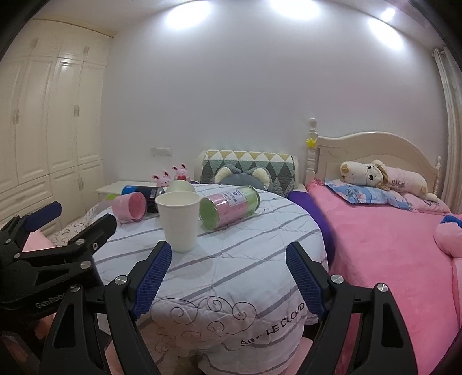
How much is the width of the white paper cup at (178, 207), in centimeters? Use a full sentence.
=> The estimated width of the white paper cup at (178, 207) is 5.7 cm.
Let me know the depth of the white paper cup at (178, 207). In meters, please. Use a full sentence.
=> The white paper cup at (178, 207) lies at roughly 0.242 m from the camera.
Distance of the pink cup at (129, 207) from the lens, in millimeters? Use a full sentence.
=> From where the picture was taken, the pink cup at (129, 207) is about 335 mm away.
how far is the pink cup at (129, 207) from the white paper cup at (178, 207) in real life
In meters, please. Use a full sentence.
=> As the crow flies, the white paper cup at (178, 207) to the pink cup at (129, 207) is 0.169 m.
